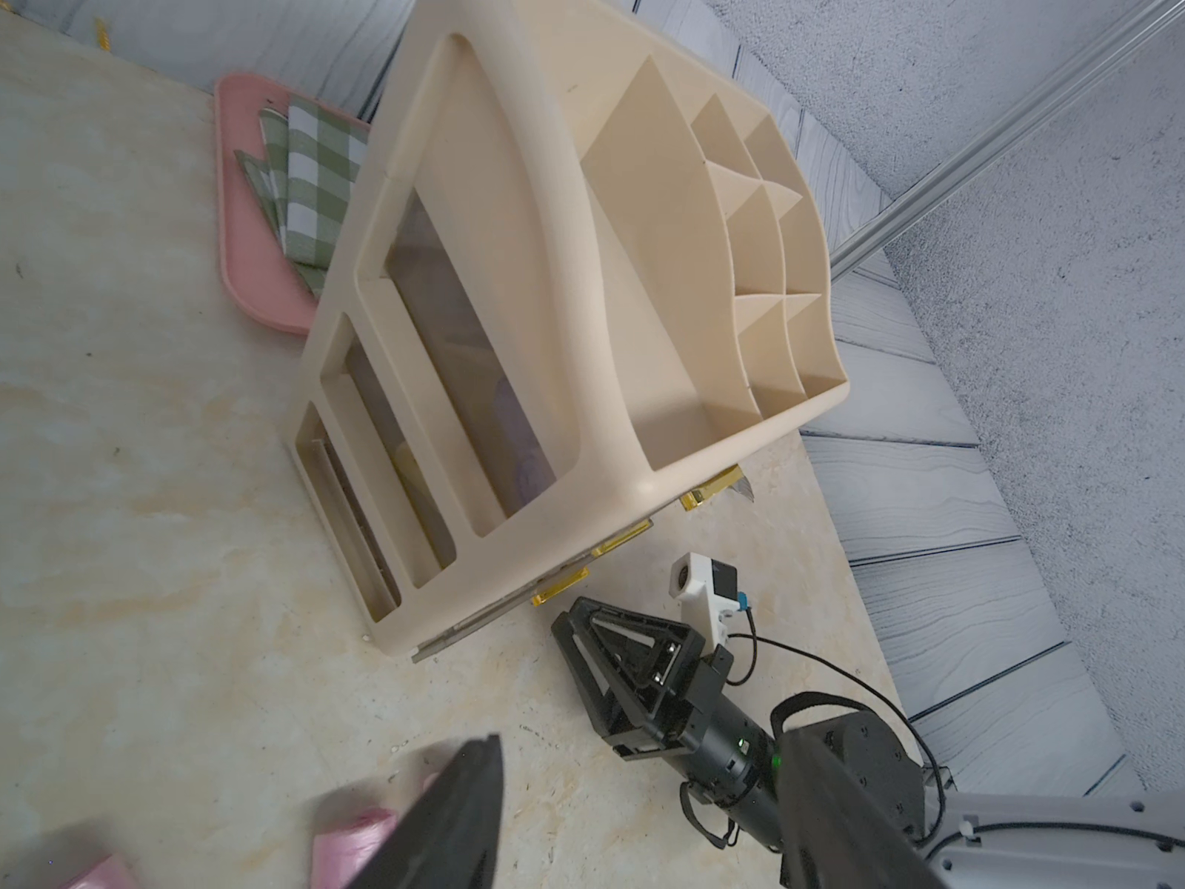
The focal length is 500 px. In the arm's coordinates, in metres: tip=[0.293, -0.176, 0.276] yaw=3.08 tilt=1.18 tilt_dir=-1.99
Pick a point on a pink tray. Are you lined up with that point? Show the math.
Pink tray: pixel (267, 291)
Where the gripper would land if lowered straight down: (313, 793)
Error right in the image ≈ -0.114 m
Error up in the image ≈ 0.273 m
Image right, in the arm's axes = (cos(yaw), sin(yaw)) = (cos(3.08), sin(3.08)) = (-0.998, 0.062)
Image up, in the arm's axes = (-sin(yaw), cos(yaw)) = (-0.062, -0.998)
Move = error right × image right + error up × image up = -0.114 × (-0.998, 0.062) + 0.273 × (-0.062, -0.998) = (0.097, -0.280) m
New position = tip + move = (0.293, -0.176) + (0.097, -0.280) = (0.390, -0.456) m
Length of the move = √(0.097² + (-0.280)²) = 0.296 m
Lined up (within 0.02 m)? 0.296 ≥ 0.02, so no
